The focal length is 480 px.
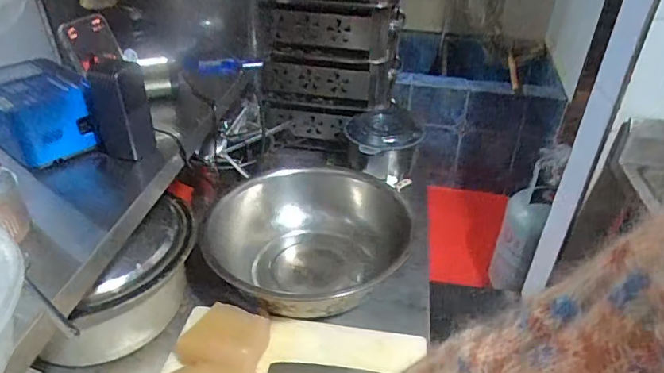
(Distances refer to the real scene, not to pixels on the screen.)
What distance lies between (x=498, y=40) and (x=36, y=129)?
2528mm

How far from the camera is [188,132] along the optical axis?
90.9cm

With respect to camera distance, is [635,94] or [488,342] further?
[635,94]

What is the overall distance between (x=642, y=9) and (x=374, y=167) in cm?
81.1

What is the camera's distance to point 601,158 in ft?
4.211

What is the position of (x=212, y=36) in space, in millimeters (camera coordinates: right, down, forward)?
(-267, -335, 1077)

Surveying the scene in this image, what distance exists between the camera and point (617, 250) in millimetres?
285

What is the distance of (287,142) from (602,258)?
3.229 feet

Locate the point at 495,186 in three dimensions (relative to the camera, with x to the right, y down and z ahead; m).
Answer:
(0.928, -0.002, 2.739)

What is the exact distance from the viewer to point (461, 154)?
260.1 centimetres

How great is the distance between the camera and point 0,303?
368 millimetres

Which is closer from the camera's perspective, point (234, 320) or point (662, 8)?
point (234, 320)

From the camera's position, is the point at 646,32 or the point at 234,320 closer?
the point at 234,320

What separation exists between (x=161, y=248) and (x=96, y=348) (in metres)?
0.178

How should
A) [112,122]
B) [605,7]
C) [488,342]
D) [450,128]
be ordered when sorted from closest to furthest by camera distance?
[488,342] < [112,122] < [605,7] < [450,128]

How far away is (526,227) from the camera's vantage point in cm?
183.0

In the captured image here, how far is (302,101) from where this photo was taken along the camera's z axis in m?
1.222

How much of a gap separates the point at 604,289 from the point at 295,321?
579 millimetres

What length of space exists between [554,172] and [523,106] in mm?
860

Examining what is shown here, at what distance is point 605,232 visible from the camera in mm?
1373

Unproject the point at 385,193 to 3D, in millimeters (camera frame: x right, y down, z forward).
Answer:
(107, 14, 965)

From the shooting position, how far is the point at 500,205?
9.183 ft

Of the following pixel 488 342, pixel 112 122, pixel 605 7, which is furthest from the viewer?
pixel 605 7
